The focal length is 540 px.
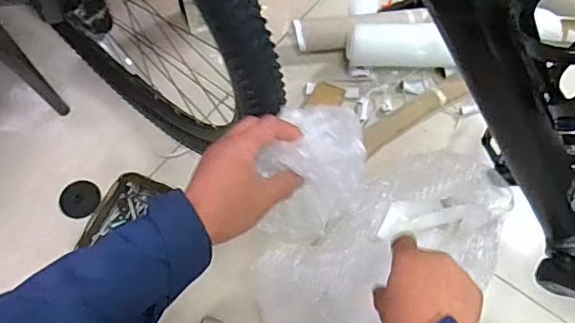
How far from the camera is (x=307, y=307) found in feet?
2.55

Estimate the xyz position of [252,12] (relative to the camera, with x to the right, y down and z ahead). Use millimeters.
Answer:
(-30, -129, 471)

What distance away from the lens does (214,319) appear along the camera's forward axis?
0.82 m

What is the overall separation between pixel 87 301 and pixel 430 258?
29.8cm

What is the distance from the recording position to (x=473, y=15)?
0.36 metres

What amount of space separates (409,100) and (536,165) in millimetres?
504

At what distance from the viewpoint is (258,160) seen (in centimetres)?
51.7

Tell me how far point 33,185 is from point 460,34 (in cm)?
78.3

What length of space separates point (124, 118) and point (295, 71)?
0.33 metres

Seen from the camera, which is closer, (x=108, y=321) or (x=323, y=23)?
(x=108, y=321)

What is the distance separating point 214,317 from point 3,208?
0.41 metres

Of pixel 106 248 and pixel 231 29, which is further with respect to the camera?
pixel 231 29

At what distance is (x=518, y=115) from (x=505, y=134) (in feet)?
0.06

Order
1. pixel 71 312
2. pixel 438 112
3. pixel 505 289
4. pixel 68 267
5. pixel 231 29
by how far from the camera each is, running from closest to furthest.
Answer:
pixel 71 312
pixel 68 267
pixel 231 29
pixel 505 289
pixel 438 112

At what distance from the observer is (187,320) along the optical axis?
2.673 feet

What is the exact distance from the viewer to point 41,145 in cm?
95.1

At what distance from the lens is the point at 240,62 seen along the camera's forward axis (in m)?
0.50

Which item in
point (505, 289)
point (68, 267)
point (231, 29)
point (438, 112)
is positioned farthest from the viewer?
point (438, 112)

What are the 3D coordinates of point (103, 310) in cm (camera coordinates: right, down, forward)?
(-12.6, 10.2, 37.1)

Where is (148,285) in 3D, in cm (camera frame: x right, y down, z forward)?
(-10.5, 9.3, 40.9)

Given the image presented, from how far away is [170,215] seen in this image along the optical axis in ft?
1.46

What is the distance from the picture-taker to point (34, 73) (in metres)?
0.87

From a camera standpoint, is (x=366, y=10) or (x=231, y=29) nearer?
(x=231, y=29)
